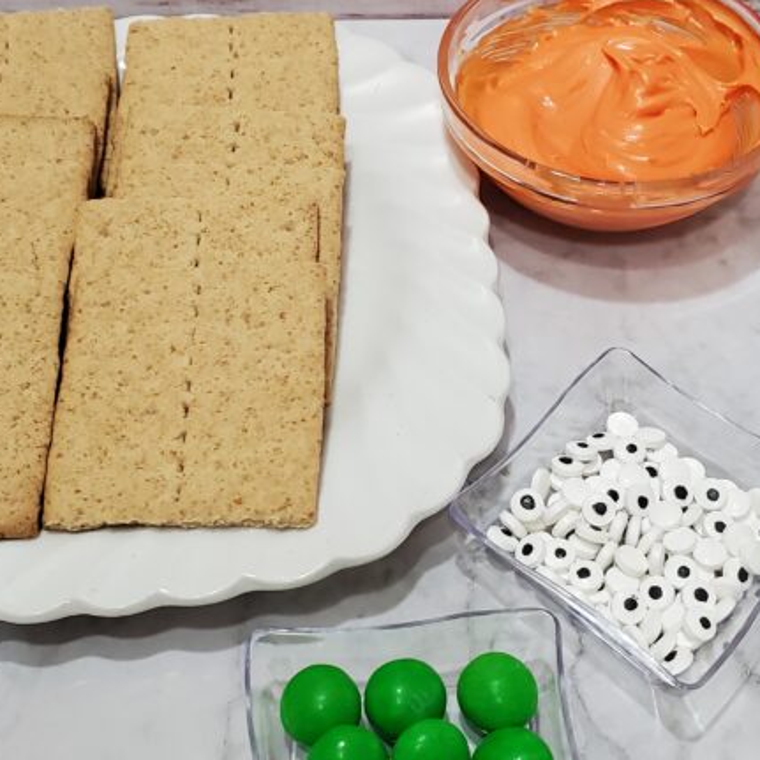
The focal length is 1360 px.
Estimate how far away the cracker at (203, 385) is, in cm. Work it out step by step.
Endpoints: (187, 205), (187, 528)
Physical size ~ 7.2 cm
Apparent size = 528 - 205 = 323 px
Distance = focal length * physical size / apparent size = 1360 * 7.2 / 323 = 30.3 cm
